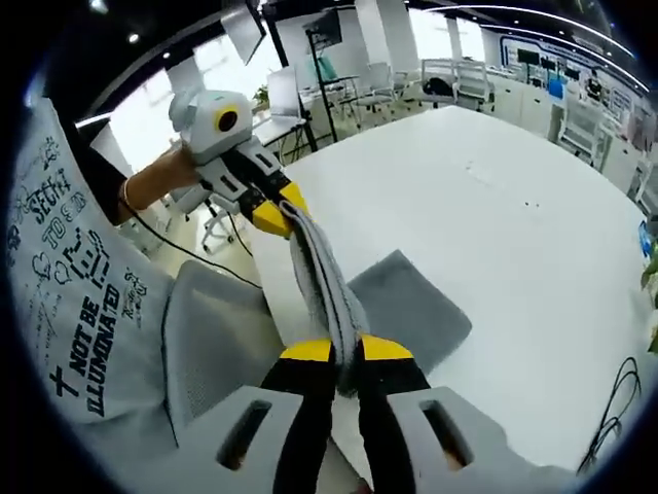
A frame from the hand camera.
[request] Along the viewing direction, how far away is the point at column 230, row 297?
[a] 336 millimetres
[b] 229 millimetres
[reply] a
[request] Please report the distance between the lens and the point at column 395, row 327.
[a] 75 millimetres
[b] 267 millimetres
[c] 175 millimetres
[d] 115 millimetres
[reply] b
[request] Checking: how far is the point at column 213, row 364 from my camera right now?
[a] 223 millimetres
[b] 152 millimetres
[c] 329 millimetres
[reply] a
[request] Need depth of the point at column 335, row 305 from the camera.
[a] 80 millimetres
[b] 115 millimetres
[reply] b
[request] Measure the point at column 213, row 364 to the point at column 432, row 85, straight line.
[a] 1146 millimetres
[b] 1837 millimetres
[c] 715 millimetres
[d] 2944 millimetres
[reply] d
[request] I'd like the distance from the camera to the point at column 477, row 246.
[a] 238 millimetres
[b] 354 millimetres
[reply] b
